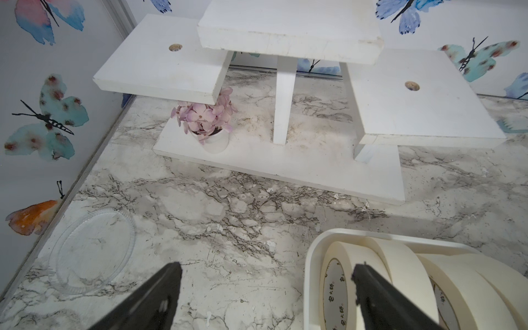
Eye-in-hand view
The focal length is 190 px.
Prompt: Would telling the robot to swing its gripper rightward in the camera frame send it away from it or toward it, with respect to the roll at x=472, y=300?
Response: toward it

Prompt: To push the roll off the farther of the photo's left and right edges, which side of it do I poke, right or left?
Response: right

